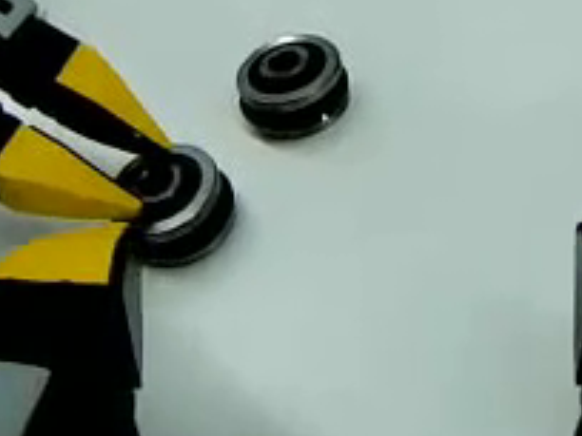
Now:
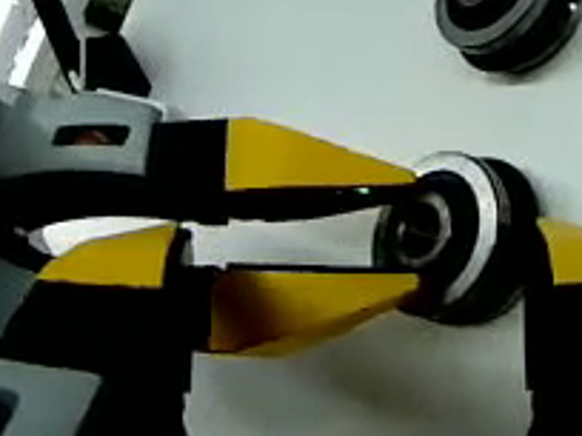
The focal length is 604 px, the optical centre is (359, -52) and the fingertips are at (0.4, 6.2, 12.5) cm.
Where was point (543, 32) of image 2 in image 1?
[296, 120]
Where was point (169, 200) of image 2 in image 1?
[5, 65]
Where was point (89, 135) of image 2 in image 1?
out of view
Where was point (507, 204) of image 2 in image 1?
[214, 203]
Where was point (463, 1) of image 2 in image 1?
[262, 69]
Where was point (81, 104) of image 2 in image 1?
out of view
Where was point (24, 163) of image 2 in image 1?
out of view
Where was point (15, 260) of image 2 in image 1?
out of view
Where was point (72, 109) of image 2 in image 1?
out of view
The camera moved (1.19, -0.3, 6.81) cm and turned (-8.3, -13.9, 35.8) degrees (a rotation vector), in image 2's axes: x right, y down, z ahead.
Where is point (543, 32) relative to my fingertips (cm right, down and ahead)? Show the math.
In image 1: (296, 120)
Lens distortion: too large to triangulate
Depth ≈ 14.8 cm
Right of the camera ≈ 4.7 cm
Down from the camera ≈ 2.2 cm
From the fingertips = (right, down, depth) - fingertips = (4.7, 2.2, 14.8) - (0.4, 6.2, 12.5) = (4.3, -4.0, 2.3) cm
Between the fingers? no
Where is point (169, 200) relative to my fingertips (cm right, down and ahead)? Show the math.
In image 1: (5, 65)
Lens distortion: too large to triangulate
Depth ≈ 13.8 cm
Right of the camera ≈ -4.8 cm
Down from the camera ≈ 6.4 cm
From the fingertips = (right, down, depth) - fingertips = (-4.8, 6.4, 13.8) - (0.4, 6.2, 12.5) = (-5.2, 0.2, 1.3) cm
Between the fingers? no
